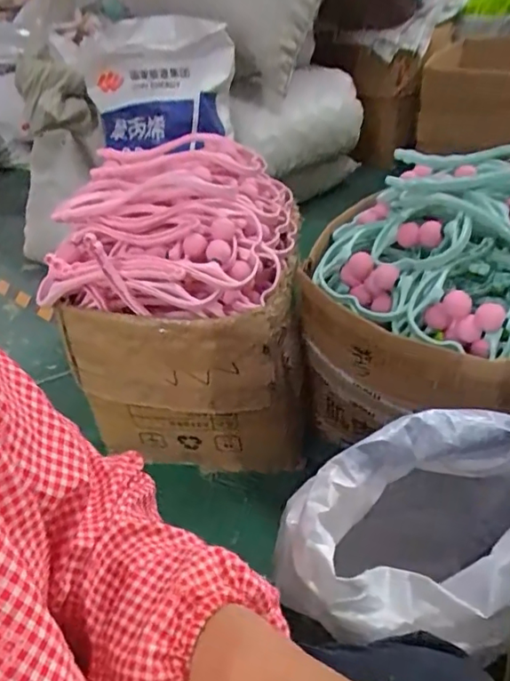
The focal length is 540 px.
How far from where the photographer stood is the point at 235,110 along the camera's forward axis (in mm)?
2260

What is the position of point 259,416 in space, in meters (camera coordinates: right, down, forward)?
(0.010, 0.151, 1.069)

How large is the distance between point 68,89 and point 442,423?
72.14 inches

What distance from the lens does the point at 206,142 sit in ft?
4.053

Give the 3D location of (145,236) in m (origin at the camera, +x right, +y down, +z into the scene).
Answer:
(-0.206, -0.194, 1.009)

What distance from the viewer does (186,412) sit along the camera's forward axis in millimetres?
1058

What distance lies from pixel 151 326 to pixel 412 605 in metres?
0.590

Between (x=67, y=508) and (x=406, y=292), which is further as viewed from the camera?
(x=406, y=292)

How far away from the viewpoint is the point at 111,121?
1.869 m

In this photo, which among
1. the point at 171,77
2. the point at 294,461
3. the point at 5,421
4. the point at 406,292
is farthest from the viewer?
the point at 171,77

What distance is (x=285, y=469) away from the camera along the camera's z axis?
116.3 centimetres

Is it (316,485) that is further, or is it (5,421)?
(316,485)

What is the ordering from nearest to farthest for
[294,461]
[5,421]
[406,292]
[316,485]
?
[5,421] → [316,485] → [406,292] → [294,461]

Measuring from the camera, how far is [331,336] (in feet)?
3.202

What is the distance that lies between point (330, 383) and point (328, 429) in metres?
0.168

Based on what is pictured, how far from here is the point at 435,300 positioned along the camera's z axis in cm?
84.0

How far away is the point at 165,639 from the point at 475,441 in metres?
0.486

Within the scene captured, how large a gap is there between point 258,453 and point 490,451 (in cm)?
57.2

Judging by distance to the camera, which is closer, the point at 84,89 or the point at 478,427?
the point at 478,427

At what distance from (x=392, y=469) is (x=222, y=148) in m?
0.804

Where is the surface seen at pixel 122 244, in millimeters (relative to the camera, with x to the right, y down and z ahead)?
(-253, -182, 1025)

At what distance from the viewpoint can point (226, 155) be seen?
1.121 metres

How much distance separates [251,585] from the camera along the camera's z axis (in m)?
0.300
